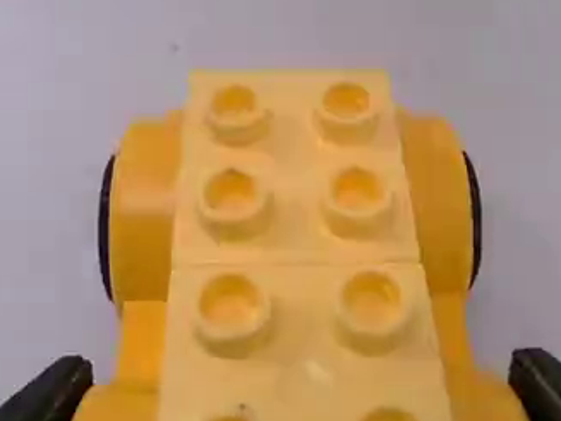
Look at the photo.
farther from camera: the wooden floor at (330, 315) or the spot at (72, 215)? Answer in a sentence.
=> I can't spot any wooden floor.
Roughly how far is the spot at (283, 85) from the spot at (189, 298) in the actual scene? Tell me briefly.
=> approx 3.5 centimeters
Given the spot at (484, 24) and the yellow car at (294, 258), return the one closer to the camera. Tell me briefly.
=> Going with the yellow car at (294, 258).
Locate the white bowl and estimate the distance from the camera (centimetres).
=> This photo doesn't show any white bowl.
